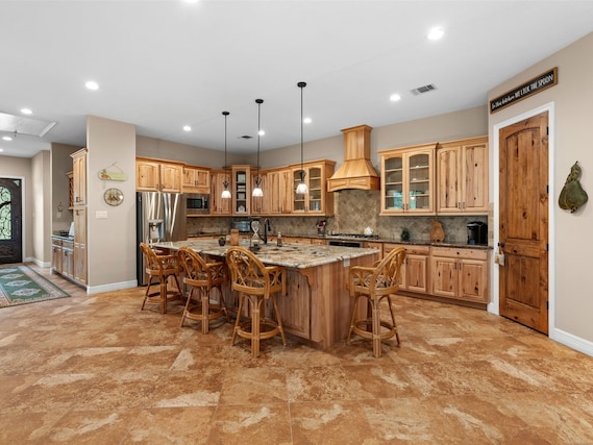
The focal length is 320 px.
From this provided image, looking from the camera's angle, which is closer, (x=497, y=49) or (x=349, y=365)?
(x=349, y=365)

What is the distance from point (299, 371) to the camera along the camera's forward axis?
2.68 meters

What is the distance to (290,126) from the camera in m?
5.99

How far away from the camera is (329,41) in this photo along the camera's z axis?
3111 millimetres

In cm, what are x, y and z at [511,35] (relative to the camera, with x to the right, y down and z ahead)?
(201, -175, 308)

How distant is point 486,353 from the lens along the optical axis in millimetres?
3061

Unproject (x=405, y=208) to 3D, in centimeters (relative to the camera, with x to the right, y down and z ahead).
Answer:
(180, -22, 538)

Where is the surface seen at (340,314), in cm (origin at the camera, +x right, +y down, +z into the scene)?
(44, 94, 332)

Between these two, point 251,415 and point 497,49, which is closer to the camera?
point 251,415

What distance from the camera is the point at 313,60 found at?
350 centimetres

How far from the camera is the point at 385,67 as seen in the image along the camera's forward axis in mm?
3671

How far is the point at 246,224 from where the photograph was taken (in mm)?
8119

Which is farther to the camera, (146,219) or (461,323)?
(146,219)

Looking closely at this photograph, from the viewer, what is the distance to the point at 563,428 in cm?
200

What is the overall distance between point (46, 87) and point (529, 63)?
577cm

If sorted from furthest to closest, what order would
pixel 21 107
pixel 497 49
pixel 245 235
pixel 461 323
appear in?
pixel 245 235 → pixel 21 107 → pixel 461 323 → pixel 497 49

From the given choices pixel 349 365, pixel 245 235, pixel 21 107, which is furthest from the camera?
pixel 245 235

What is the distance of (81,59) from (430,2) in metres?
3.44

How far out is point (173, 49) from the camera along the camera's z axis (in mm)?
3229

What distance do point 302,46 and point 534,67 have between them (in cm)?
262

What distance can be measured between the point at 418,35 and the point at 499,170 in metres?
2.12

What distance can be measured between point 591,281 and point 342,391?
2.62 m

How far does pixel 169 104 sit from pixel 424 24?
11.7 feet
